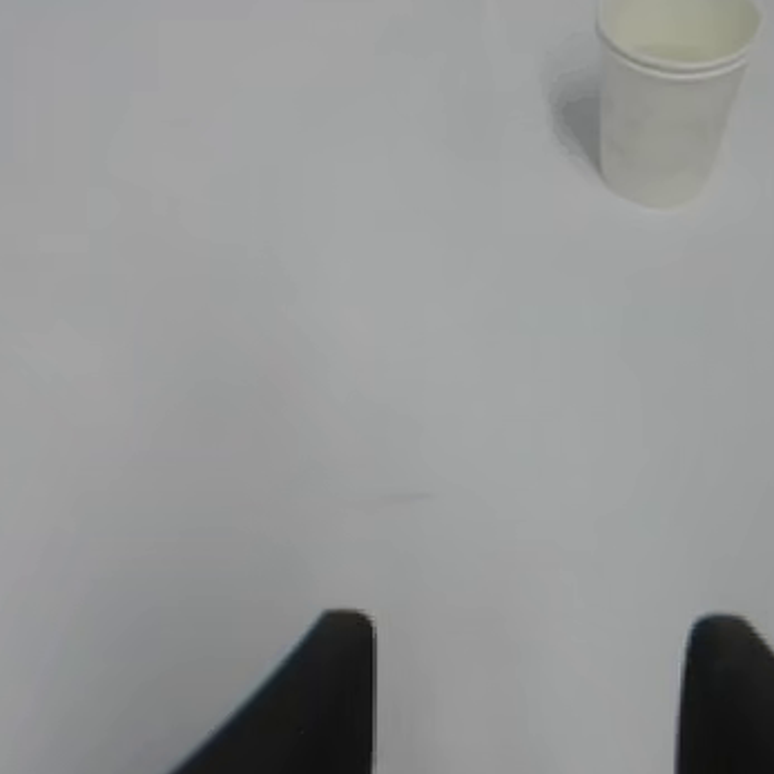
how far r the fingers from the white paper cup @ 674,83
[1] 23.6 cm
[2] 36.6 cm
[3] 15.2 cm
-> [2] 36.6 cm
